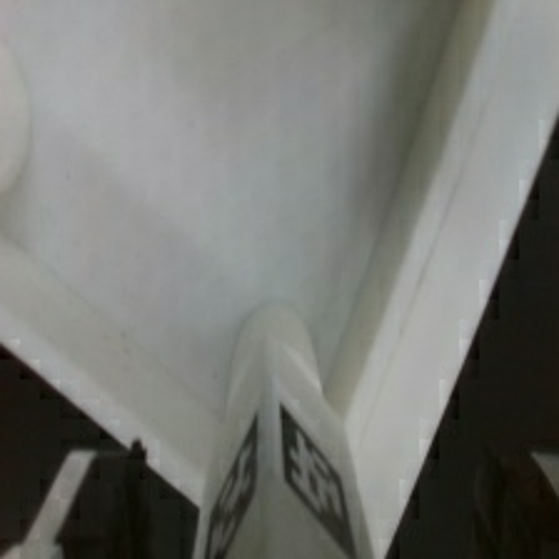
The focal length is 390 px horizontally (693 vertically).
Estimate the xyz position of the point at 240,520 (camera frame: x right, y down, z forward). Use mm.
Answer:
(-9, 28, 81)

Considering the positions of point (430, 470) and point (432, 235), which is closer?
point (432, 235)

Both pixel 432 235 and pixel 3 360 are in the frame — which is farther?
pixel 3 360

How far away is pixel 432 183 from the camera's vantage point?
0.118m

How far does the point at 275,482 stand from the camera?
7.8 centimetres

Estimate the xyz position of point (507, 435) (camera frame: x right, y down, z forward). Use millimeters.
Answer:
(91, 37, 161)

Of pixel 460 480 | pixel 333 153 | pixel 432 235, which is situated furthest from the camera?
pixel 460 480

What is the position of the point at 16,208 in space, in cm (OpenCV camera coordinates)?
(-9.4, -1.3, 13.9)

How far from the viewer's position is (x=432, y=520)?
0.539ft

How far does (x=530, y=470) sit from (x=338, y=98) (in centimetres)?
8.9

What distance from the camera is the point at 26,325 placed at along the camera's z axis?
12.0 centimetres

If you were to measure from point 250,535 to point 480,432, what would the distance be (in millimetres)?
121

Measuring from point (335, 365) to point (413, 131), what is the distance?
0.056 m

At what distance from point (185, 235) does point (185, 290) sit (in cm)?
1.2

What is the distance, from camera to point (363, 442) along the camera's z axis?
129 millimetres

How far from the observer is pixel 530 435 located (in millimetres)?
161

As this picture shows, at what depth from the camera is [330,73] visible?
137 mm

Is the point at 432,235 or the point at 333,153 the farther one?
the point at 333,153

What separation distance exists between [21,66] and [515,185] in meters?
0.161

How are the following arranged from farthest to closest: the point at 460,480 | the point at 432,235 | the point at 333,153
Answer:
the point at 460,480 → the point at 333,153 → the point at 432,235

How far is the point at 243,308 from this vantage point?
14.8 centimetres

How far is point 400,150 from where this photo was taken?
142 millimetres

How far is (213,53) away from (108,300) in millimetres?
63
